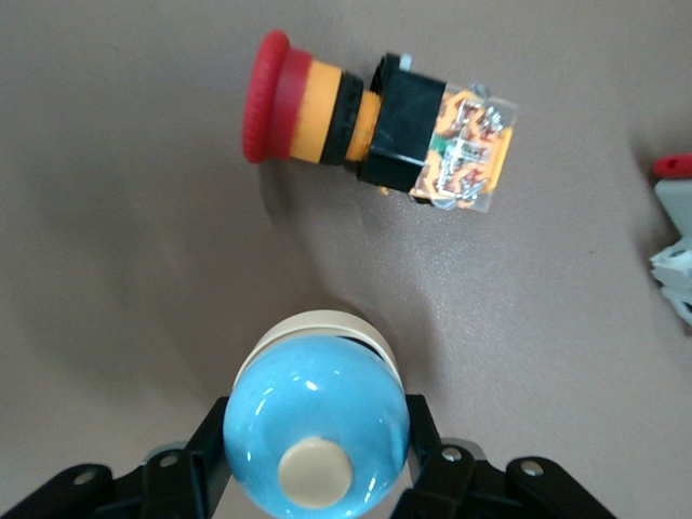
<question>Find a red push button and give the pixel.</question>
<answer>373,123</answer>
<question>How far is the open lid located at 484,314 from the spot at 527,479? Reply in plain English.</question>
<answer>I'd need a view that shows the open lid, and this one doesn't.</answer>
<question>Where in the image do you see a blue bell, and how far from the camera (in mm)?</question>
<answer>316,420, 114 millimeters</answer>
